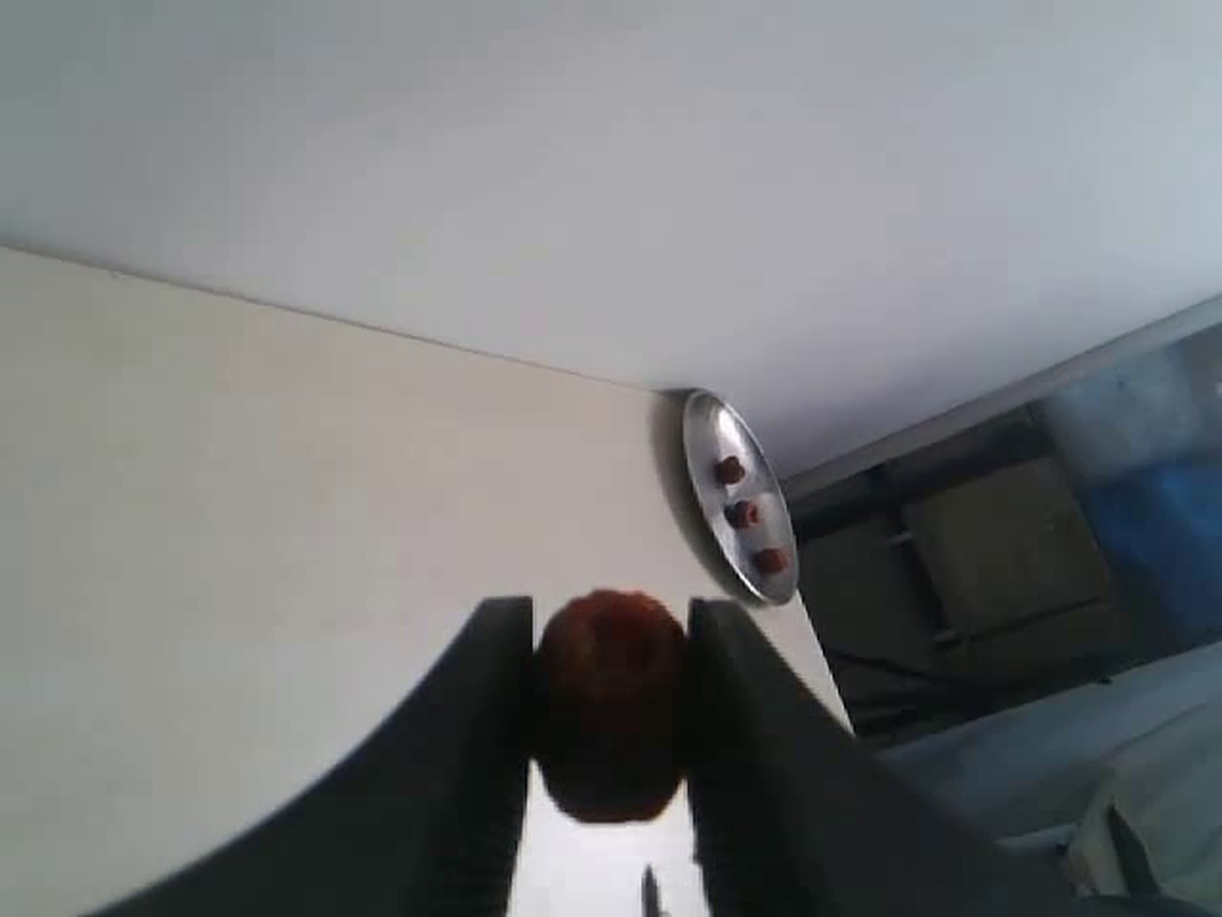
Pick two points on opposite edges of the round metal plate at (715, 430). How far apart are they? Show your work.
True size ≈ 19.8 cm
Opposite edges: (689, 396), (790, 597)
Size in pixels = √((790 − 689)² + (597 − 396)²) = 225 px
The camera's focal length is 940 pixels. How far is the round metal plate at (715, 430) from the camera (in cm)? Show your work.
Depth = focal length × true size / size in pixels = 940 × 19.8 / 225 = 82.7 cm
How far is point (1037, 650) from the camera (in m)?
3.366
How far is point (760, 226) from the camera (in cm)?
57.1
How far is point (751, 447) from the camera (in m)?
0.905
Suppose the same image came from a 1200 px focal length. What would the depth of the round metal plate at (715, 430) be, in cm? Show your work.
Depth = focal length × true size / size in pixels = 1200 × 19.8 / 225 = 105.6 cm
